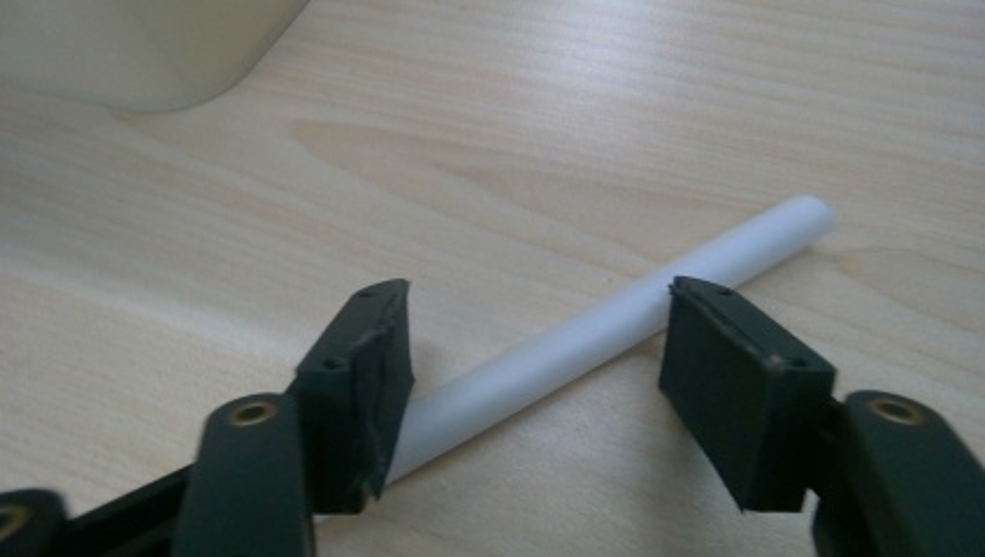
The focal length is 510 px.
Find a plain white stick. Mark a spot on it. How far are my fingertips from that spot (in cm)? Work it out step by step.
Where the fingertips would meet: at (531, 307), depth ≈ 11.2 cm
Plain white stick: at (514, 379), depth ≈ 10.2 cm
Ahead = object depth - fingertip depth = 10.2 - 11.2 = -1.0 cm
Right of the fingertips ≈ -0.4 cm
Down from the fingertips ≈ 1.4 cm
Distance = √(ahead² + right² + down²) = √((-1.0)² + (-0.4)² + 1.4²) = 1.8 cm
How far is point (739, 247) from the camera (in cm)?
11.6
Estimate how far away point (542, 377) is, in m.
0.103
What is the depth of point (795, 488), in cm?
6.8
